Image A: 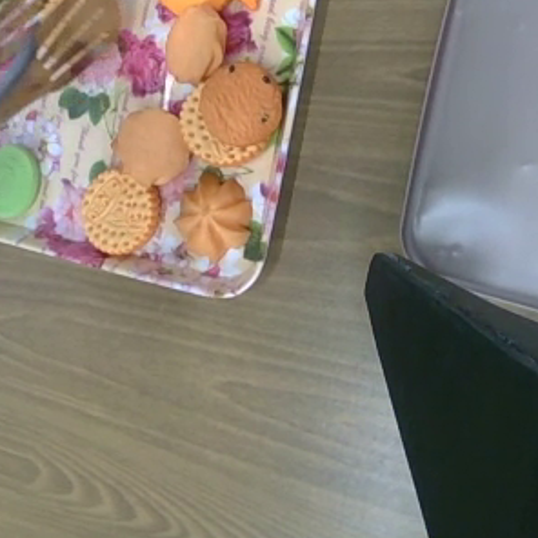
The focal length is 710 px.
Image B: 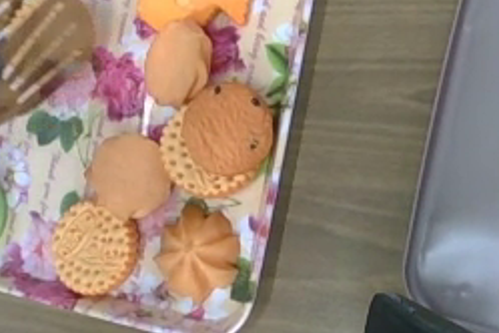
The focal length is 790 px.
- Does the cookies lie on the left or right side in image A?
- Left.
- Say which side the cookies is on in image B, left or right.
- Left.
